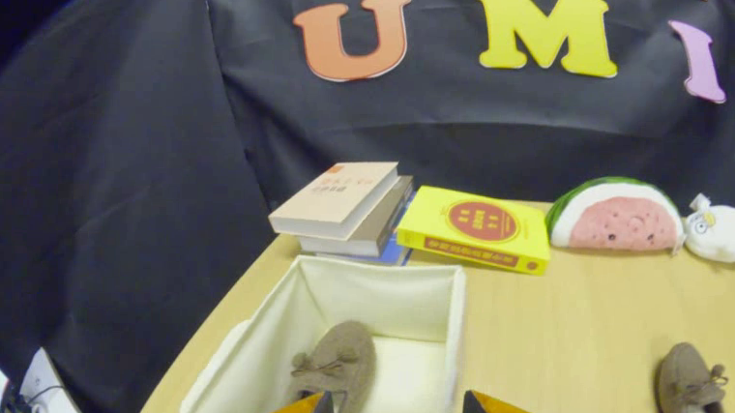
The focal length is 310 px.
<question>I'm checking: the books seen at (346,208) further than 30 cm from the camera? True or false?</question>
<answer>True.</answer>
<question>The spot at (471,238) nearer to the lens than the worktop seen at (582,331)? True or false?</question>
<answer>False.</answer>
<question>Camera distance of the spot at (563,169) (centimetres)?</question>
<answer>I'd say 71.4 cm.</answer>
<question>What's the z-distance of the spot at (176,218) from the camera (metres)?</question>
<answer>0.792 m from the camera.</answer>
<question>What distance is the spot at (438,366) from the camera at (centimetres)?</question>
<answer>That's 31.7 cm.</answer>
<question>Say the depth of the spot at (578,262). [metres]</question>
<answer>0.466 m or so.</answer>
